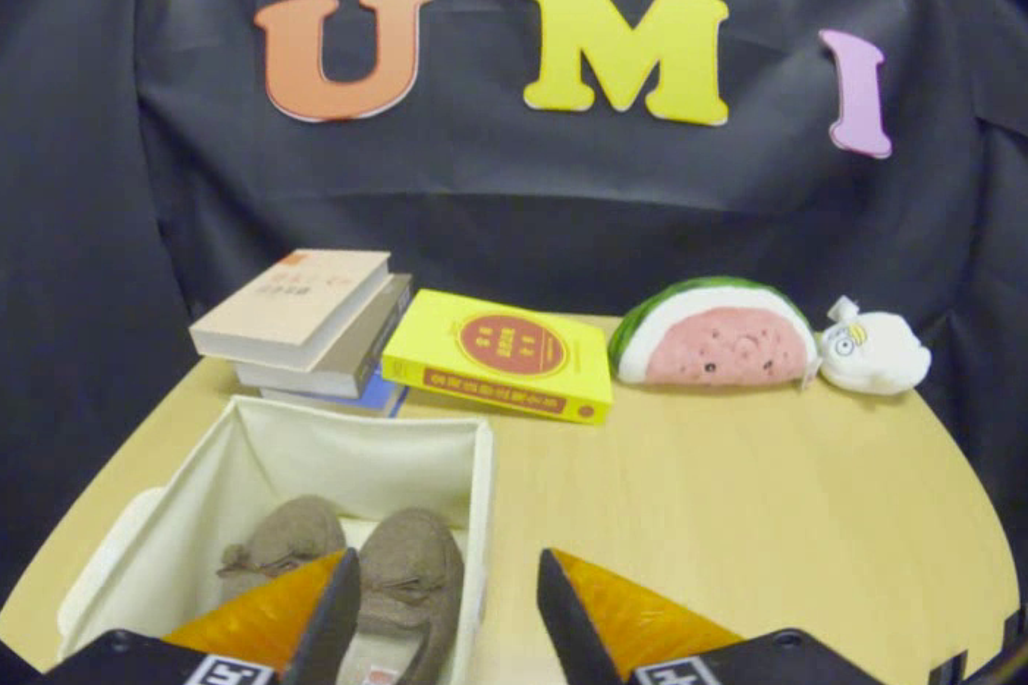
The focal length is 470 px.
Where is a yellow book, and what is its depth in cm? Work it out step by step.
Position in the image: (508, 357)
Edge pixels: (393, 332), (611, 379)
Size in the image = √((611 - 393)² + (379 - 332)²) = 223 px
True size ≈ 26.1 cm
Distance from the camera = focal length · true size / size in the image = 470 · 26.1 / 223 = 55.0 cm
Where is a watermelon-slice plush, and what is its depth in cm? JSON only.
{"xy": [717, 335], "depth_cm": 51.4}
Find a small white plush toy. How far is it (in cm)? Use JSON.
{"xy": [867, 360], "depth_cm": 47.1}
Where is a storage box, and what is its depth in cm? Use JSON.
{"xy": [280, 452], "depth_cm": 32.5}
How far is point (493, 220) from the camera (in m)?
0.79
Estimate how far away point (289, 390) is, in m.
0.50
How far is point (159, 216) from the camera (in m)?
0.79
